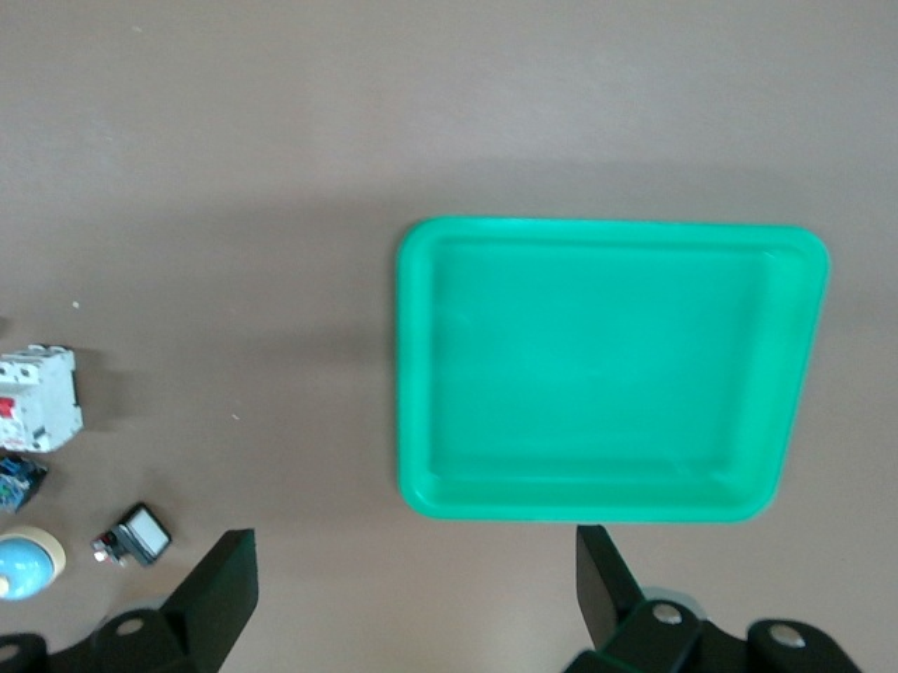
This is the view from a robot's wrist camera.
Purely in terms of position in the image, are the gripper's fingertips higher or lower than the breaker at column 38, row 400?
Lower
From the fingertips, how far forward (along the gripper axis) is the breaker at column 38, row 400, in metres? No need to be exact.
0.26 metres
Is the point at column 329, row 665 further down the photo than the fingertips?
Yes
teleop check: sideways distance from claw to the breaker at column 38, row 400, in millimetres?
Left: 314 millimetres
